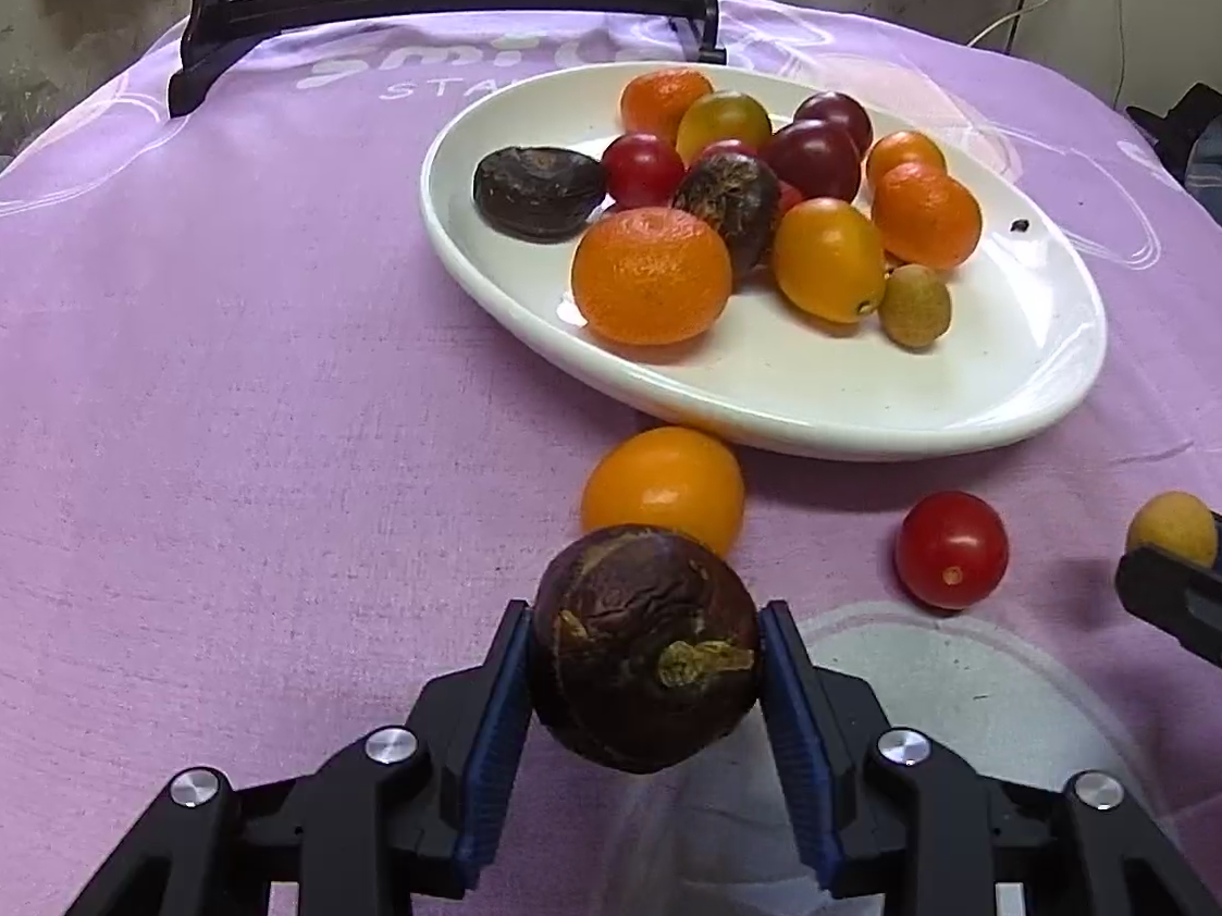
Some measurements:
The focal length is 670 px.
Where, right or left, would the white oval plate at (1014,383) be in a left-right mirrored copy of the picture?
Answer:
left
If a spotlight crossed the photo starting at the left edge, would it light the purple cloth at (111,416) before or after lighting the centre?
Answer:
before
